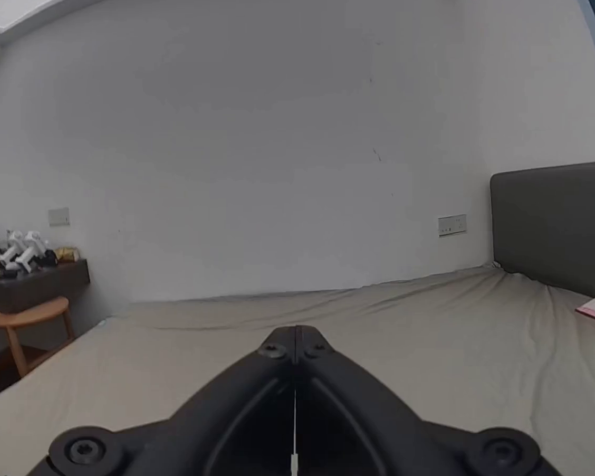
Between the spot at pixel (424,406) and the spot at pixel (319,236), how much farther out is the latter in m? Just the number.
Answer:
0.87
Determine the distance from the spot at pixel (222,1) to the spot at pixel (487,237). (Unit: m) Just the number.
Answer:
1.99
Is it more than 0.8 m from the camera to the spot at pixel (487,237)?
Answer:
Yes
